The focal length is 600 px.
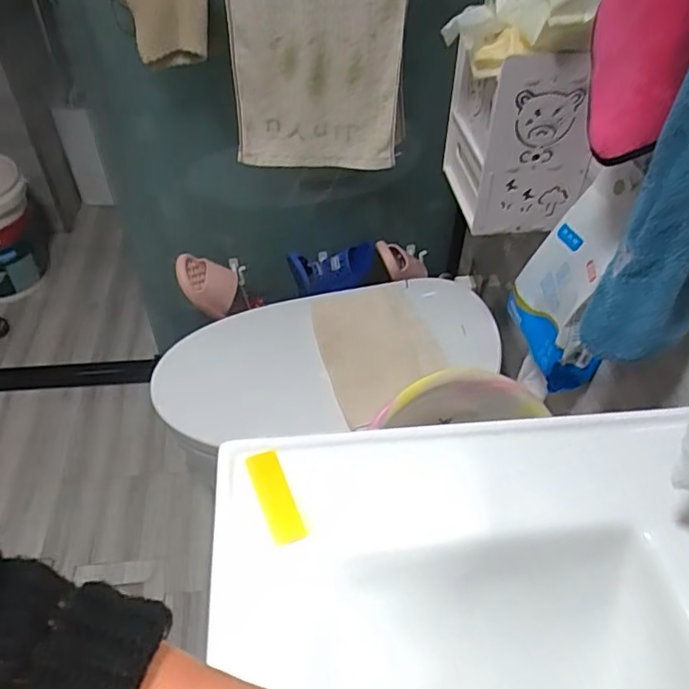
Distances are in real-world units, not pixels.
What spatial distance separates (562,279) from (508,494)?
40.1 cm

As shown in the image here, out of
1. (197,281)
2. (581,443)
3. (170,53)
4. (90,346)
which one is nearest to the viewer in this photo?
(581,443)

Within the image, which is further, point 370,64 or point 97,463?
point 97,463

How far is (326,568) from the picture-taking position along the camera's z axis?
49.1 centimetres

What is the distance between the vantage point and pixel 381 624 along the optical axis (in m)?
0.494

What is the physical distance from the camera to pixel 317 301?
1287mm

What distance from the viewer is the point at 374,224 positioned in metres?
1.693

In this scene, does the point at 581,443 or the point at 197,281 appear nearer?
the point at 581,443

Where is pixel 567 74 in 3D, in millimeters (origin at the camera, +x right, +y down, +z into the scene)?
(276, -334, 739)

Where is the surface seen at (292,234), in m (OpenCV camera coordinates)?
(-0.153, -0.321, 1.737)

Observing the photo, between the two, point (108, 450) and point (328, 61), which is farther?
point (108, 450)

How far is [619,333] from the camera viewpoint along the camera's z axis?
2.042 ft

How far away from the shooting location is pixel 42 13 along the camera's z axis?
194.5 centimetres

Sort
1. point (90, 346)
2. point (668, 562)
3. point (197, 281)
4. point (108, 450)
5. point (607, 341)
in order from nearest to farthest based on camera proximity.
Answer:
1. point (668, 562)
2. point (607, 341)
3. point (197, 281)
4. point (108, 450)
5. point (90, 346)

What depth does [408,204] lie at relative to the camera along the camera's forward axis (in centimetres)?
163.2

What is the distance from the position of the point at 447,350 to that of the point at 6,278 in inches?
60.20

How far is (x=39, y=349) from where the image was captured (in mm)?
1919

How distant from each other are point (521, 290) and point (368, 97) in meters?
0.506

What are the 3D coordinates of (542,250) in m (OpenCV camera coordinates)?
(0.285, -0.136, 0.858)

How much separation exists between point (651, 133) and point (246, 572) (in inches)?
21.10

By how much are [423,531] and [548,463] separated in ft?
0.436

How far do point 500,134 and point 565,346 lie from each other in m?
0.295

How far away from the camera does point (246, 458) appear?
1.768 ft
